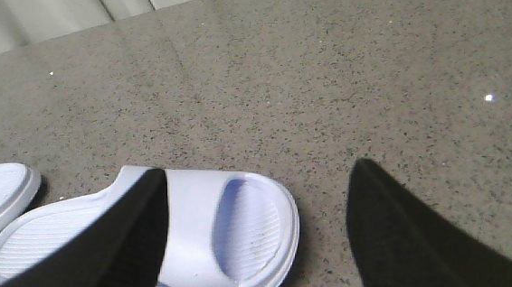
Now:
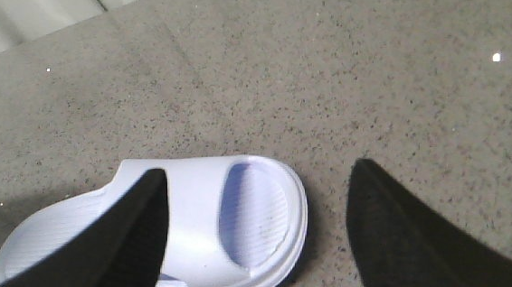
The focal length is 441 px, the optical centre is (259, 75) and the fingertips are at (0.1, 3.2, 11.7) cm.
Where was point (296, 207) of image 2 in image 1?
[288, 225]
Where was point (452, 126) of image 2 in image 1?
[442, 161]
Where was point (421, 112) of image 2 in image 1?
[413, 144]
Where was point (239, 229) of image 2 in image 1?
[231, 243]
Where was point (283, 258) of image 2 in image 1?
[272, 273]
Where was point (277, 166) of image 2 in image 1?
[272, 184]
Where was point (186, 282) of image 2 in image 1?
out of view
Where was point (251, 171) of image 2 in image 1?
[247, 188]
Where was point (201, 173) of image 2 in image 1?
[198, 184]
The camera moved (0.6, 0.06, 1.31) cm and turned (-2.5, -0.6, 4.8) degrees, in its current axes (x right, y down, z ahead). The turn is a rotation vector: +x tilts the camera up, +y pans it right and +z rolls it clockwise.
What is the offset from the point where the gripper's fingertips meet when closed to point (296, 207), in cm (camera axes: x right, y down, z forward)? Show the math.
Same point in image 1: (288, 225)
Lens distortion: small
With the camera's turn undone = (288, 225) rotated by (2.5, 0.6, -4.8) degrees = (304, 201)
Parallax in x = 304 - 296 = 8 px, too small to triangulate
Depth ≈ 25.6 cm
Right of the camera = (x - centre x) · depth / focal length = (296 - 259) · 25.6 / 441 = 2.1 cm
Down from the camera = (y - centre y) · depth / focal length = (207 - 75) · 25.6 / 441 = 7.7 cm
From the fingertips = (right, down, depth) - fingertips = (2.1, 7.7, 25.6) - (0.1, 3.2, 11.7) = (2.0, 4.5, 13.9) cm
Between the fingers? no
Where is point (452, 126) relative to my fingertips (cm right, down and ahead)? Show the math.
Same point in image 1: (442, 161)
Lens distortion: small
With the camera's turn undone = (442, 161) rotated by (2.5, 0.6, -4.8) degrees = (452, 126)
Parallax in x = 452 - 452 = 0 px, too small to triangulate
Depth ≈ 28.8 cm
Right of the camera = (x - centre x) · depth / focal length = (452 - 259) · 28.8 / 441 = 12.6 cm
Down from the camera = (y - centre y) · depth / focal length = (126 - 75) · 28.8 / 441 = 3.3 cm
From the fingertips = (right, down, depth) - fingertips = (12.6, 3.3, 28.8) - (0.1, 3.2, 11.7) = (12.5, 0.1, 17.1) cm
Between the fingers? no
